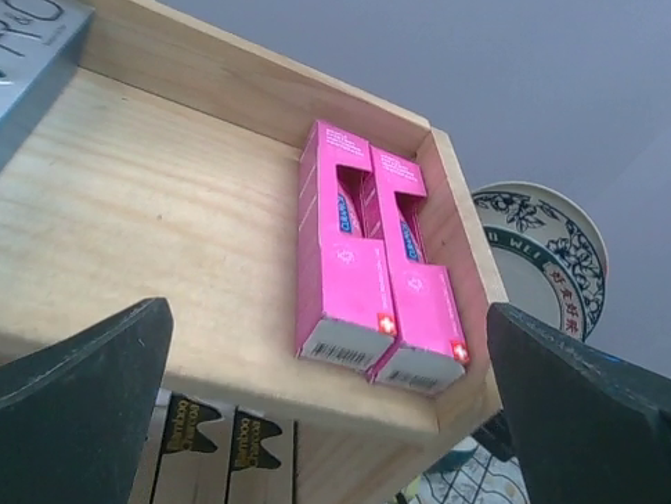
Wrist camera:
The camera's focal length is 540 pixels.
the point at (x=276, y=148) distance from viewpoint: 35.4 centimetres
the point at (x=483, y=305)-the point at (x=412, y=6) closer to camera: the point at (x=483, y=305)
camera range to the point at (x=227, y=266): 26.5 centimetres
